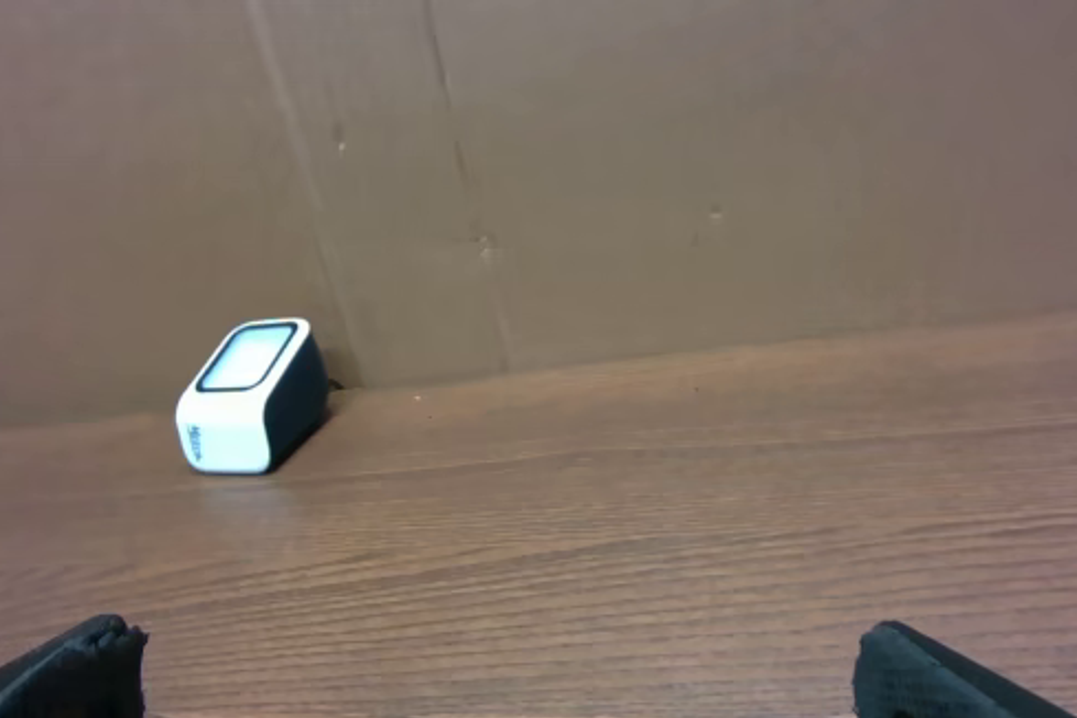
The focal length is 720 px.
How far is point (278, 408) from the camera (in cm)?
57.0
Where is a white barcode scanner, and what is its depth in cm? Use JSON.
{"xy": [249, 410], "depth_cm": 55.2}
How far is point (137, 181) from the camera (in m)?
0.655
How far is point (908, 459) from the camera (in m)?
0.422
